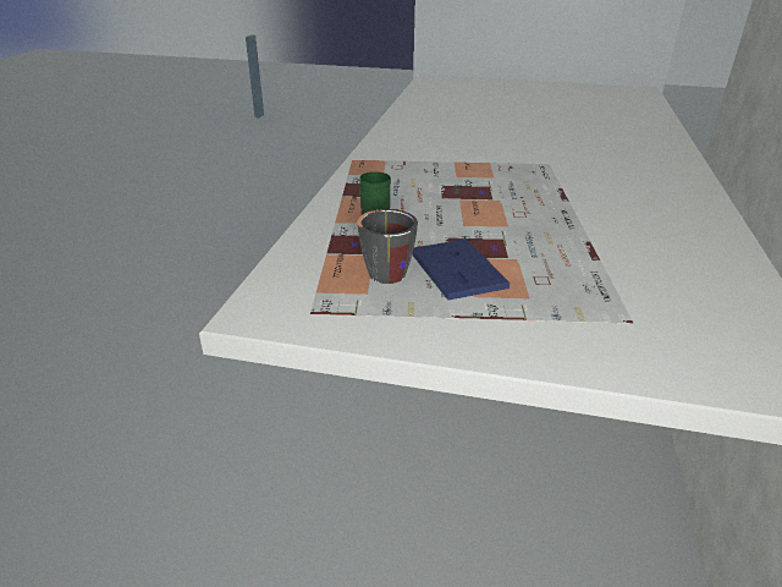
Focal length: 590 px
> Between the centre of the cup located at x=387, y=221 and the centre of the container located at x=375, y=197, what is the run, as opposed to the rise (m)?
0.136 m
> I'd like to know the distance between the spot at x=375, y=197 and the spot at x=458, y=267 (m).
0.152 m
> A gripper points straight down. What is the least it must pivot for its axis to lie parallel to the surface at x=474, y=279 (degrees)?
90°
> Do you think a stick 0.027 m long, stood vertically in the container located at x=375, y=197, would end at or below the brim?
yes
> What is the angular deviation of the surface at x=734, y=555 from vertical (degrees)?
0°
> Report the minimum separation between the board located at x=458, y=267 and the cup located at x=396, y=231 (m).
0.019 m
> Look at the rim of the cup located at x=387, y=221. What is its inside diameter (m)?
0.057 m
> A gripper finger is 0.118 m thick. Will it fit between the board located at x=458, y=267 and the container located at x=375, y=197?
no
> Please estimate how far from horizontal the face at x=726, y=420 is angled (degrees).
90°
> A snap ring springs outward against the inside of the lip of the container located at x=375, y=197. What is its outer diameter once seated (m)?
0.037 m
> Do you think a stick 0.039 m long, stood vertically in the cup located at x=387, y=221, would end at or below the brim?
yes
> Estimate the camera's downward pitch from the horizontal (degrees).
33°
